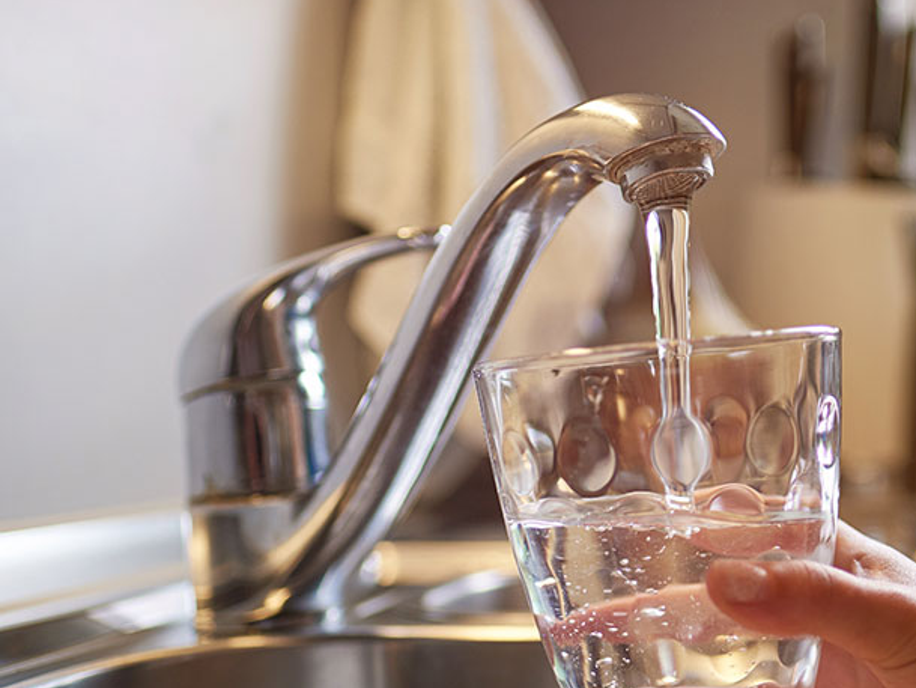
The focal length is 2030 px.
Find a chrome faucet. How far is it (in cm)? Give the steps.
Position in the image: (379, 452)
Edge pixels: (194, 578), (646, 95)
Span in the image = √((646 - 194)² + (578 - 95)²) = 662 px
True span ≈ 20.4 cm
Distance from the camera = focal length · true span / span in the image = 2030 · 20.4 / 662 = 62.6 cm
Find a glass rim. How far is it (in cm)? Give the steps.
Position in the image: (652, 350)
Edge pixels: (474, 368), (841, 331)
Span in the image = √((841 - 474)² + (368 - 331)²) = 369 px
True span ≈ 8.0 cm
Distance from the camera = focal length · true span / span in the image = 2030 · 8.0 / 369 = 44.0 cm
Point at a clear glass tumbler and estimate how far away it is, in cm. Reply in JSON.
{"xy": [668, 541], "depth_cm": 43.3}
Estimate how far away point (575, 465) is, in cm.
45.4
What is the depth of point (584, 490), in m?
0.454
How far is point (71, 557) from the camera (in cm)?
69.4
